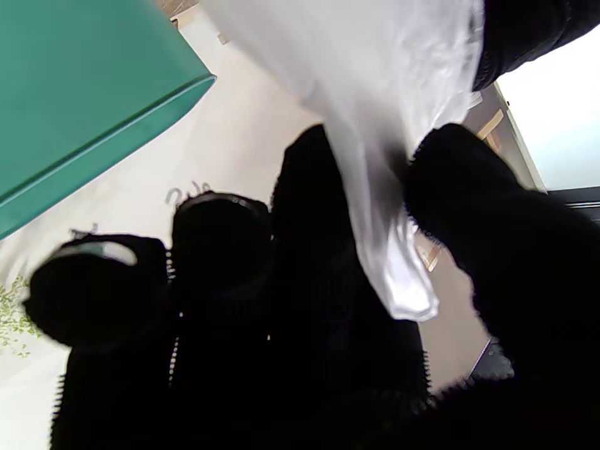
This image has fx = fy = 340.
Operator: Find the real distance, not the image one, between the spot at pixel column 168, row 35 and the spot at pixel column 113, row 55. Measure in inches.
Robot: 1.9 inches.
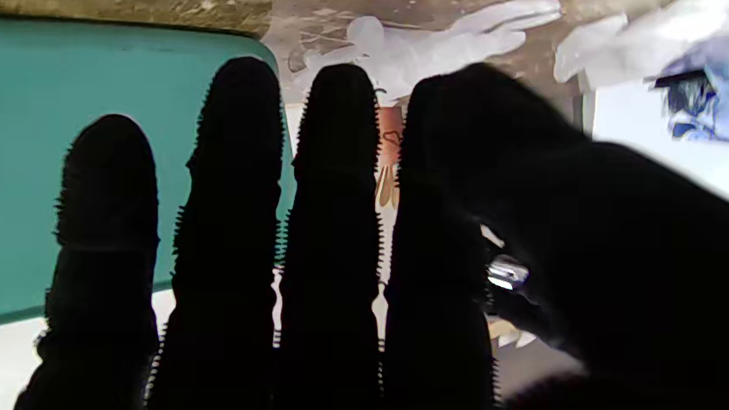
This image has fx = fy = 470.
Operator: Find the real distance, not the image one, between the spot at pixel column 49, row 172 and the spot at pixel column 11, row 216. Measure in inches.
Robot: 1.0 inches.
